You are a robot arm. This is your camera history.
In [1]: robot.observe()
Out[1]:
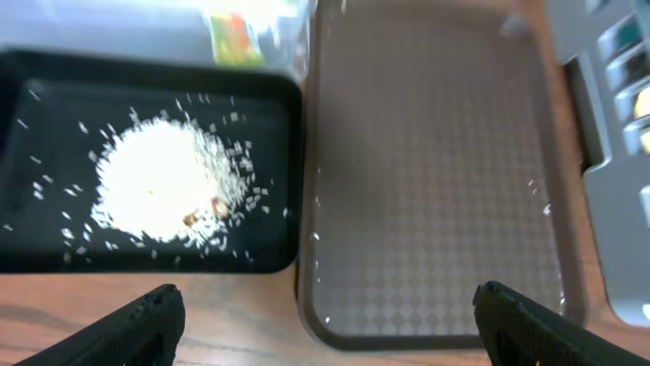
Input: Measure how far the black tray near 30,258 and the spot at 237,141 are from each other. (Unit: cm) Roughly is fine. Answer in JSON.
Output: {"value_cm": 20}
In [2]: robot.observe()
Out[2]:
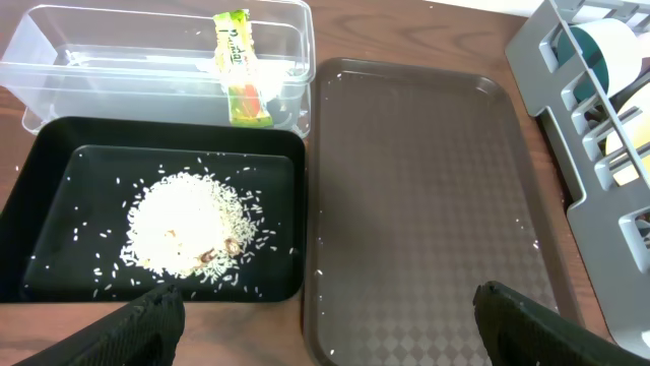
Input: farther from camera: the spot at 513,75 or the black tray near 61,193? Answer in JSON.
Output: {"value": "spot at 513,75"}
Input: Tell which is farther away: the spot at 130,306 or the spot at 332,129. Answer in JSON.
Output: {"value": "spot at 332,129"}
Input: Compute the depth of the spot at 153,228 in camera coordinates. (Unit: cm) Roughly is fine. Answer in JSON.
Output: {"value_cm": 34}
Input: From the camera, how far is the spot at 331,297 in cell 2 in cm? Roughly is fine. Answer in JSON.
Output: {"value_cm": 34}
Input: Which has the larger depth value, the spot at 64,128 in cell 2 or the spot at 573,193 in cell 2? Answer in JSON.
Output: {"value": "spot at 573,193 in cell 2"}
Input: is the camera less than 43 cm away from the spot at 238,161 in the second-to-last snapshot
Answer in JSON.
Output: {"value": true}
